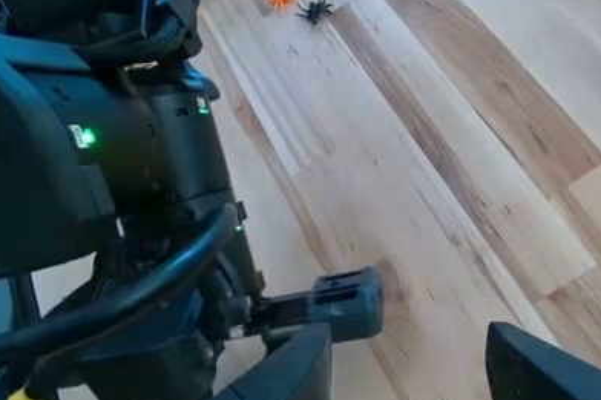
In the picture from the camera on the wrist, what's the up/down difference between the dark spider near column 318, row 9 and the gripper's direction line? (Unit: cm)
10 cm up
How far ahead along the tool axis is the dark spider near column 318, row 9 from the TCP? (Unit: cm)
about 35 cm
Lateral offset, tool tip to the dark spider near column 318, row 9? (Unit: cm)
5 cm left
